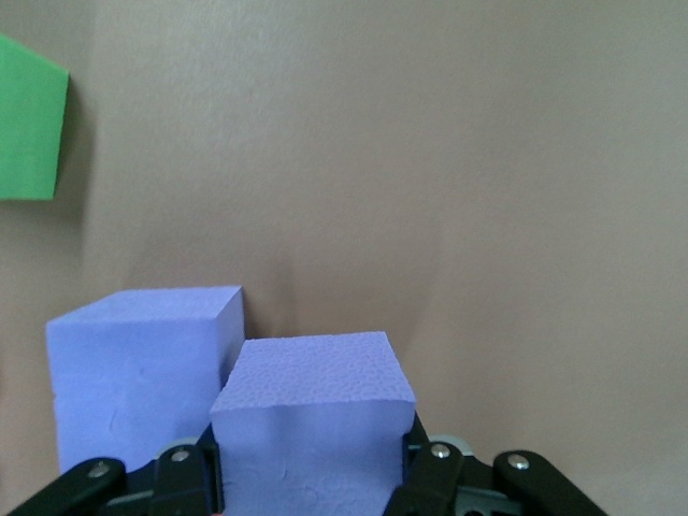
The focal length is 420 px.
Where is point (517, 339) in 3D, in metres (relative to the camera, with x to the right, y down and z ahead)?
(0.092, 0.043, 0.224)

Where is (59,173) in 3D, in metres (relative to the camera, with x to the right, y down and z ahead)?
(-0.133, -0.040, 0.191)

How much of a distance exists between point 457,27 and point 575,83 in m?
0.066

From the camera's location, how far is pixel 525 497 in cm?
9.4

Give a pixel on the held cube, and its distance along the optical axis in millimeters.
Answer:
(311,424), 115 millimeters

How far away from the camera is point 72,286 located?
0.655 feet

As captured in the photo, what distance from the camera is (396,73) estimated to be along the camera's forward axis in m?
0.200

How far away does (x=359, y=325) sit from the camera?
0.216m

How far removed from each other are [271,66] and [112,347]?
14.0cm

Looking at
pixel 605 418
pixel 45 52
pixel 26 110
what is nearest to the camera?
pixel 26 110

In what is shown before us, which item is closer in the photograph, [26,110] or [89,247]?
[26,110]

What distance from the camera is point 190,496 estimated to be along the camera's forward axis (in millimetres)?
89

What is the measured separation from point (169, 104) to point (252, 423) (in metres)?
0.153

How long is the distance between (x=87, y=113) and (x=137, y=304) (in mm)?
93

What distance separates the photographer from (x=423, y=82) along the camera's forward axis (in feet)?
0.661

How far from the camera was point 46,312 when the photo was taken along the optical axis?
20.1 cm

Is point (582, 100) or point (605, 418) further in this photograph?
point (605, 418)

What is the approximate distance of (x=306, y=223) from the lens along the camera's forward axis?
0.207 metres
